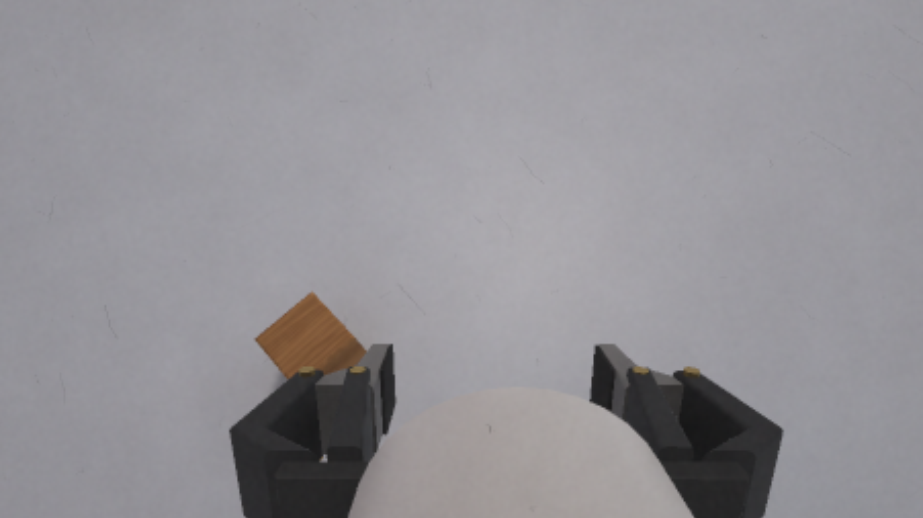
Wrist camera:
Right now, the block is 0.08 m from the gripper tips.
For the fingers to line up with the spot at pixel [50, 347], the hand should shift 0.22 m to the left.
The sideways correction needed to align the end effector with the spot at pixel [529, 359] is 0.02 m to the right.
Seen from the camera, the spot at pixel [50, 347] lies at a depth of 0.26 m.
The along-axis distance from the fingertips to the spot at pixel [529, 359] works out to 0.05 m.
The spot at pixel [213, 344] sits 0.15 m from the gripper's fingertips.
